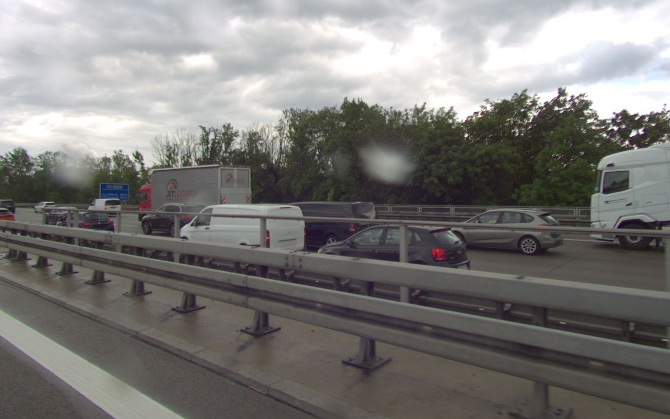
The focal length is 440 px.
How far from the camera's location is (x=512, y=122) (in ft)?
123

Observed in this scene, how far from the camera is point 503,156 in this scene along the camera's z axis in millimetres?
33128

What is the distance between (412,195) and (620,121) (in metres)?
18.8

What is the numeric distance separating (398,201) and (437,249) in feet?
94.5

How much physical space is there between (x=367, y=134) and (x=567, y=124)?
1590cm

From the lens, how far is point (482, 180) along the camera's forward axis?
112 feet

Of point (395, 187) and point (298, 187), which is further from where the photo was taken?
point (298, 187)

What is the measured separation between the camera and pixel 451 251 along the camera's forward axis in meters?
9.40

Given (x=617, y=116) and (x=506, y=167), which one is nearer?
(x=506, y=167)

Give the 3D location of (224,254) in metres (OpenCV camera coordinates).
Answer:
(-3.52, 1.37, 13.94)

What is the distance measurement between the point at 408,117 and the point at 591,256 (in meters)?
27.5

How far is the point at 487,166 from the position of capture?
108ft

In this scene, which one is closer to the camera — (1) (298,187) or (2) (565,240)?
(2) (565,240)

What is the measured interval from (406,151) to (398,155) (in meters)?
0.82

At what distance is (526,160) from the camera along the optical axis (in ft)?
122

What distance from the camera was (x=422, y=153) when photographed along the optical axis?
34342 mm

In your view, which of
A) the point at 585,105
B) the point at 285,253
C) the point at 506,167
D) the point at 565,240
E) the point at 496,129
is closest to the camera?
the point at 285,253

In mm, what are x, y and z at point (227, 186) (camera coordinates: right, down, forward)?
(-6480, -1336, 26342)

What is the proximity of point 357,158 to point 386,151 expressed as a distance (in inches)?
111

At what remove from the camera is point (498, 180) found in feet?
118

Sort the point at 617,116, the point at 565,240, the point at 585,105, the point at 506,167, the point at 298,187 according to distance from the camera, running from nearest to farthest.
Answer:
the point at 565,240
the point at 506,167
the point at 585,105
the point at 617,116
the point at 298,187

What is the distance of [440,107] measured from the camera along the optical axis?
47.6m

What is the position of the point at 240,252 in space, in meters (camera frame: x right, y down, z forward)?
(-2.91, 1.27, 13.46)
